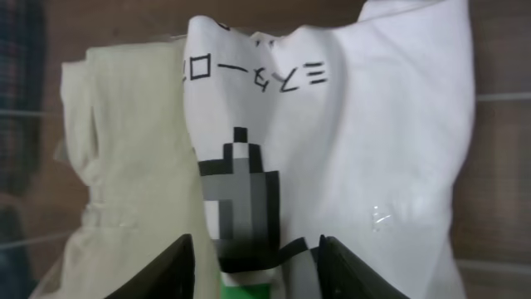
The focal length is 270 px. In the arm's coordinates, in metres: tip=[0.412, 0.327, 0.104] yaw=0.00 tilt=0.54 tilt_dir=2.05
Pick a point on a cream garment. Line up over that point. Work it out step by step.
Cream garment: pixel (131, 156)
Going straight down, the gripper lands at: (303, 201)
Gap right in the picture ≈ -0.093 m
Gap up in the picture ≈ 0.033 m
Picture right, in the arm's axes = (cos(yaw), sin(yaw)) = (cos(0.00), sin(0.00)) = (1.000, 0.000)
Picture up, in the arm's axes = (-sin(yaw), cos(yaw)) = (0.000, 1.000)
Move = gap right × picture right + gap up × picture up = -0.093 × (1.000, 0.000) + 0.033 × (0.000, 1.000) = (-0.093, 0.033) m
Goal = tip + move = (0.412, 0.327) + (-0.093, 0.033) = (0.319, 0.360) m
Length of the move = √((-0.093)² + 0.033²) = 0.099 m
Lined up already (within 0.02 m)? 0.099 ≥ 0.02, so no
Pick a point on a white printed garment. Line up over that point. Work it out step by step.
White printed garment: pixel (328, 110)
Going straight down, the gripper lands at: (303, 201)
Gap right in the picture ≈ 0.022 m
Gap up in the picture ≈ 0.054 m
Picture right, in the arm's axes = (cos(yaw), sin(yaw)) = (cos(0.00), sin(0.00)) = (1.000, 0.000)
Picture up, in the arm's axes = (-sin(yaw), cos(yaw)) = (0.000, 1.000)
Move = gap right × picture right + gap up × picture up = 0.022 × (1.000, 0.000) + 0.054 × (0.000, 1.000) = (0.022, 0.054) m
Goal = tip + move = (0.412, 0.327) + (0.022, 0.054) = (0.434, 0.381) m
Length of the move = √(0.022² + 0.054²) = 0.058 m
Lined up already (within 0.02 m)? 0.058 ≥ 0.02, so no
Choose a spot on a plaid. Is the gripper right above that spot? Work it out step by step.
Plaid: pixel (21, 13)
Going straight down, the gripper lands at: (303, 201)
Gap right in the picture ≈ -0.294 m
Gap up in the picture ≈ 0.184 m
Picture right, in the arm's axes = (cos(yaw), sin(yaw)) = (cos(0.00), sin(0.00)) = (1.000, 0.000)
Picture up, in the arm's axes = (-sin(yaw), cos(yaw)) = (0.000, 1.000)
Move = gap right × picture right + gap up × picture up = -0.294 × (1.000, 0.000) + 0.184 × (0.000, 1.000) = (-0.294, 0.184) m
Goal = tip + move = (0.412, 0.327) + (-0.294, 0.184) = (0.118, 0.511) m
Length of the move = √((-0.294)² + 0.184²) = 0.347 m
Lined up (within 0.02 m)? 0.347 ≥ 0.02, so no
